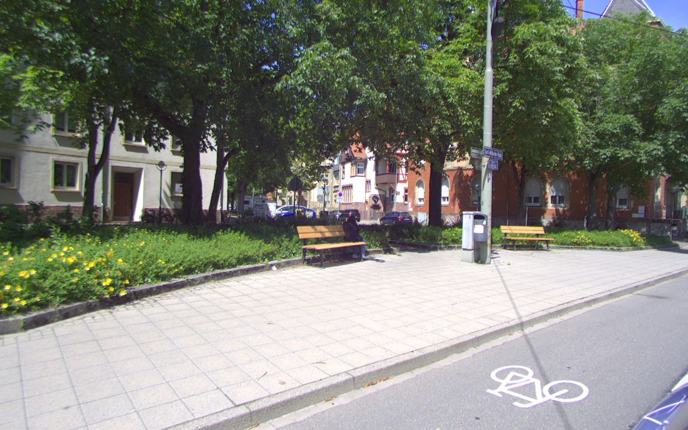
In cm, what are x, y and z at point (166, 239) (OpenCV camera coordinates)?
(-344, 46, 781)

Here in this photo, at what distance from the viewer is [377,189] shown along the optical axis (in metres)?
58.2

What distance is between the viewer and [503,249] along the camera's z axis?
14420mm

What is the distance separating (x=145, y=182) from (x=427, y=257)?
70.0 ft

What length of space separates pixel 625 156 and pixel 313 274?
17236mm

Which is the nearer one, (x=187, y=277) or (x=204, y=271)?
(x=187, y=277)

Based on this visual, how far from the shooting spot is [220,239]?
27.9 ft

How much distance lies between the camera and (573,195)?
35735 mm

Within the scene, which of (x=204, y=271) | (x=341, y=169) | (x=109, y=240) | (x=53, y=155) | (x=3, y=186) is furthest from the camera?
(x=341, y=169)

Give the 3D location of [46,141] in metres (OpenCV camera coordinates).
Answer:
(-16.26, -3.88, 21.71)

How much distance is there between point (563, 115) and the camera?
16.4 m

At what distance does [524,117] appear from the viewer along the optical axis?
1609 cm

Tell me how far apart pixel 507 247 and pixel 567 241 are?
3.28m

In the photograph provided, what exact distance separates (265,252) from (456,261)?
5067 mm

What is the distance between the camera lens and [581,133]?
17575 millimetres

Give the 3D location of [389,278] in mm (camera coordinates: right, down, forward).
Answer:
(865, 1162, 7845)

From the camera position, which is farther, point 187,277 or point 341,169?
point 341,169

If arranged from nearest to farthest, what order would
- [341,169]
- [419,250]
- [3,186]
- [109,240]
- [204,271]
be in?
[204,271], [109,240], [419,250], [3,186], [341,169]

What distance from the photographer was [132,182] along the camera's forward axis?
26018 millimetres

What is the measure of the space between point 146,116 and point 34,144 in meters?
15.0

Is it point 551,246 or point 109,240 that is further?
point 551,246

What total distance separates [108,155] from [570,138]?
80.3ft

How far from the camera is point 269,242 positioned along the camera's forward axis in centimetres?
916
